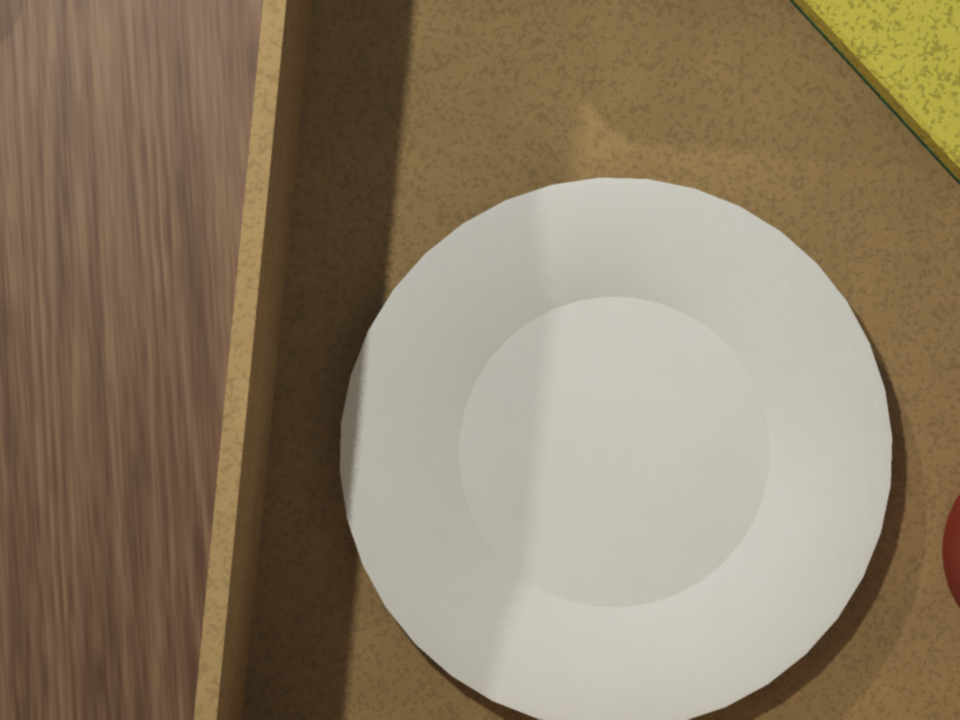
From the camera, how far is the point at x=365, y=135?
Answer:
100.5 cm
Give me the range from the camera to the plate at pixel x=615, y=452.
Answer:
100.4 cm
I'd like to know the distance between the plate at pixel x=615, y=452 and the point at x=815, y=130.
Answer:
13.7 cm
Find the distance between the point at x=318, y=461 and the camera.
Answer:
100.8 cm
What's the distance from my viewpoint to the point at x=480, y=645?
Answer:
99.7 cm
